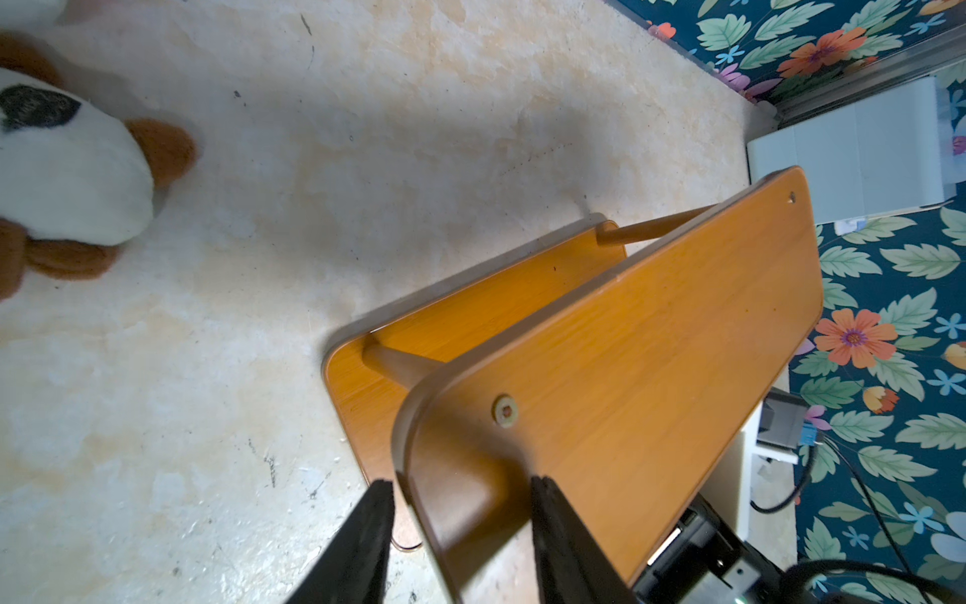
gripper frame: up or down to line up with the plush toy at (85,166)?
up
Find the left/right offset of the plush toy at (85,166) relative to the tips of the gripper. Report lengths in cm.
15.1 cm to the left
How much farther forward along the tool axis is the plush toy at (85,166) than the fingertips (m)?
around 0.080 m
